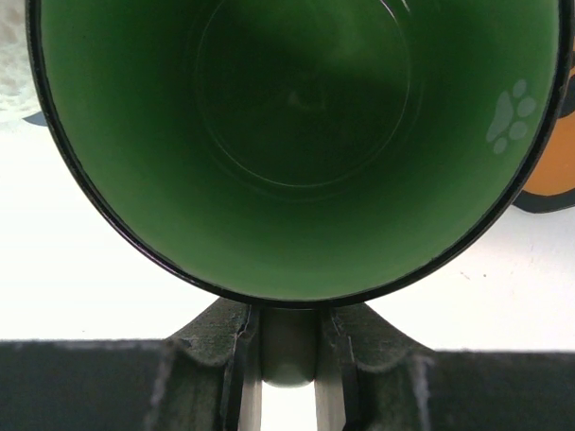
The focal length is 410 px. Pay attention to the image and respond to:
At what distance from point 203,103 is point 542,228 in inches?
6.86

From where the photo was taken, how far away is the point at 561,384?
0.032 m

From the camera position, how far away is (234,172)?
137 millimetres

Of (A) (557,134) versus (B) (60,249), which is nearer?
(A) (557,134)

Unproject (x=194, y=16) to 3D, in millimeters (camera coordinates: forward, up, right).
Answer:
(124, 60, -28)

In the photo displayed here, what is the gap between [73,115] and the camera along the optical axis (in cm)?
8.4

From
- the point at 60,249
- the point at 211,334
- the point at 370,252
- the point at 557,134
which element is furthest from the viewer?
the point at 60,249

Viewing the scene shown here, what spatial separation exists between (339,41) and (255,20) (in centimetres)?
2.7

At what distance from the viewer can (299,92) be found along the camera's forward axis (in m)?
0.134

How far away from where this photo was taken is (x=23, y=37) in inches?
5.25

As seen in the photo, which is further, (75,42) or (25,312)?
(25,312)

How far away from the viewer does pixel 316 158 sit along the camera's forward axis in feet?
0.455

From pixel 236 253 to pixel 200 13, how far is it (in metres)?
0.076

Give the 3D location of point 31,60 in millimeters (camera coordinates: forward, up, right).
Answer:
(78, 29, -48)

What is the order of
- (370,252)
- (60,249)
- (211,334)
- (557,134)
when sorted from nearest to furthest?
1. (211,334)
2. (370,252)
3. (557,134)
4. (60,249)

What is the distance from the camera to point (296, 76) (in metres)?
0.133

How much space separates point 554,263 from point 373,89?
0.146 m

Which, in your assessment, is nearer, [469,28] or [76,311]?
[469,28]

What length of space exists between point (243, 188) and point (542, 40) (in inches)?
3.50

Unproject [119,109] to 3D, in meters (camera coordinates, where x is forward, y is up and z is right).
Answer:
(0.100, 0.026, -0.041)

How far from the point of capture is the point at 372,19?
0.413ft

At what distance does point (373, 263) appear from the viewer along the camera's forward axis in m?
0.096

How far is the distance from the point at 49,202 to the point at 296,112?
0.479 feet
